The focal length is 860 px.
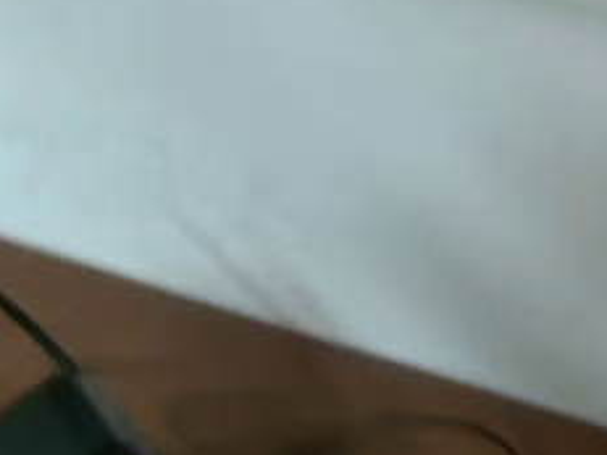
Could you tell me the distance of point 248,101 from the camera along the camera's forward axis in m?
0.562

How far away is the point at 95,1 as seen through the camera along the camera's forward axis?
546mm

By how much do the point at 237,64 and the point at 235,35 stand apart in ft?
0.068

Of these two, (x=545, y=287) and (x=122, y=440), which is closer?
(x=122, y=440)

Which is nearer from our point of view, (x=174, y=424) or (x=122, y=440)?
(x=122, y=440)

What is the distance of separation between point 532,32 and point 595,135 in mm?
76

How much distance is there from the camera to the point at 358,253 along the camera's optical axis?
2.076ft

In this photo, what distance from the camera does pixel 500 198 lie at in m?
0.548

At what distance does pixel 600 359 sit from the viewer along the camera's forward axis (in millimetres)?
625

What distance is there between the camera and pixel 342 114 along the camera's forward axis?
0.544 metres

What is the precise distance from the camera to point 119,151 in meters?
0.642

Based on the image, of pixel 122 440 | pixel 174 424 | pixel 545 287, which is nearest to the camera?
pixel 122 440

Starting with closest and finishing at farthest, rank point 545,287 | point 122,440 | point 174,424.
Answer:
1. point 122,440
2. point 545,287
3. point 174,424

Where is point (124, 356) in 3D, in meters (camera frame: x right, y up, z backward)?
(-0.147, -0.107, -0.705)

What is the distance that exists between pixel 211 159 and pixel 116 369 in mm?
204

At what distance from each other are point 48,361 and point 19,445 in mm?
417

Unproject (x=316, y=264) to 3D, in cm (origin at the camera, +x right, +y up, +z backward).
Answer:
(1.1, -2.9, -65.8)

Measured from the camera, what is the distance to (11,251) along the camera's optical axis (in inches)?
30.52

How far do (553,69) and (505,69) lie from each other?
0.026 metres

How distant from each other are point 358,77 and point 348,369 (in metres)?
0.281

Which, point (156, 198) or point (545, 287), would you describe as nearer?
point (545, 287)

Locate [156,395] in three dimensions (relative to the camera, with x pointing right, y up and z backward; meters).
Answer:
(-0.117, -0.135, -0.682)

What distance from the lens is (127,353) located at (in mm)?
707
